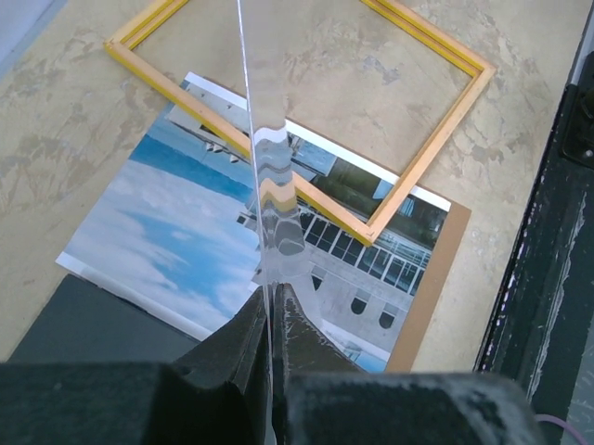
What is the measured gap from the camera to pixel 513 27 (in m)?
0.63

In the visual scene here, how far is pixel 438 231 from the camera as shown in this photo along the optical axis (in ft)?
1.68

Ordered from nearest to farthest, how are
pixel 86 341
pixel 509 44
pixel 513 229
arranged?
pixel 86 341, pixel 513 229, pixel 509 44

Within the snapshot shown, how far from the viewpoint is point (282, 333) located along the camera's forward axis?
0.314 feet

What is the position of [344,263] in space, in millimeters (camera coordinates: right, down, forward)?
(59, 51, 491)

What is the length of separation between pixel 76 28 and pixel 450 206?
56.6 cm

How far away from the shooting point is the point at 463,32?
0.61 meters

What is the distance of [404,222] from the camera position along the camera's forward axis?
513 mm

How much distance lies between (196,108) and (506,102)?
0.45m

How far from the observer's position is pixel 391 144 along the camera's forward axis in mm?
547

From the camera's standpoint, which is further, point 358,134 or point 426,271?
point 358,134

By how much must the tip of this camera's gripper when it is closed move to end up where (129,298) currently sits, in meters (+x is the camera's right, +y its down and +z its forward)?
(-0.184, 0.061, 0.306)

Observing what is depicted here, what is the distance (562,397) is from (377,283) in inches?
10.13

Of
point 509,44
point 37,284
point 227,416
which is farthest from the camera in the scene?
point 509,44

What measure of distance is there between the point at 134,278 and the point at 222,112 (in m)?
0.24

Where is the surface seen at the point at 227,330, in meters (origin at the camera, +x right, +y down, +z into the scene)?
(-0.017, 0.026, 0.096)

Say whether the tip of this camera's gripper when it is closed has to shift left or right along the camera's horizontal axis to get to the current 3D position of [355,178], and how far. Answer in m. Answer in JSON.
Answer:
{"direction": "right", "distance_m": 0.084}

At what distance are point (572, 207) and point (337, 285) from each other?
13.69 inches

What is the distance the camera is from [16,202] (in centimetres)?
47.5

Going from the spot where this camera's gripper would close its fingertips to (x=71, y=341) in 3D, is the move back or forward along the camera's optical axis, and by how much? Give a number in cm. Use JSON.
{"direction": "forward", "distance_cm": 25.2}

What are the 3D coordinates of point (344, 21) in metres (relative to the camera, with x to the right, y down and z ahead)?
(0.072, -0.301, 0.598)

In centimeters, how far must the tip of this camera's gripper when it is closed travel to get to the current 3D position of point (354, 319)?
34.5

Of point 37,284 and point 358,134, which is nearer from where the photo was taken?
point 37,284

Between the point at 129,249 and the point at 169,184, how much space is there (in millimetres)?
93

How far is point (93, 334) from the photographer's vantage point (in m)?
0.40

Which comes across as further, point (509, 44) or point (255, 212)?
point (509, 44)

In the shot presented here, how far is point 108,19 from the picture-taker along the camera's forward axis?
1.831ft
